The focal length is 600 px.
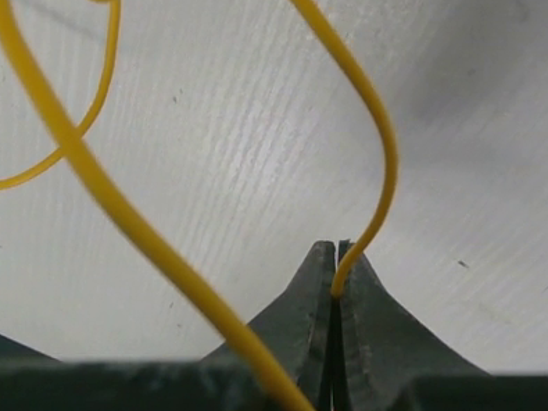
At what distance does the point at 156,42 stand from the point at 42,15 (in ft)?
0.111

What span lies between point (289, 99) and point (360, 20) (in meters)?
0.032

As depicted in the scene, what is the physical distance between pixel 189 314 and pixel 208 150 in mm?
89

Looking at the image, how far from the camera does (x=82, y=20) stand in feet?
0.552

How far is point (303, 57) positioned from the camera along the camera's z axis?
154 millimetres

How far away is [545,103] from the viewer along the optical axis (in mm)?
140

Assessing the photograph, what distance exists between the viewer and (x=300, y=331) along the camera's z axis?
0.293ft

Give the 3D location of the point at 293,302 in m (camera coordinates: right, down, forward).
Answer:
(0.004, 0.016, 0.103)

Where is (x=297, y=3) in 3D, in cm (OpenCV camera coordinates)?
(0.6, -4.8, 14.0)

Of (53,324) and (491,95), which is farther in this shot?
(53,324)

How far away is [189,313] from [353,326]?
166mm

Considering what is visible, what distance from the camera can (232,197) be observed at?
197 millimetres

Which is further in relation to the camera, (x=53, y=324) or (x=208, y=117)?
(x=53, y=324)

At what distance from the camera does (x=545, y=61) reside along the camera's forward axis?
0.133 metres

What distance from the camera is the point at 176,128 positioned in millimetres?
184

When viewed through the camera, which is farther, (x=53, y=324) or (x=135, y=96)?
(x=53, y=324)

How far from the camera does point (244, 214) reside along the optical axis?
0.200 m
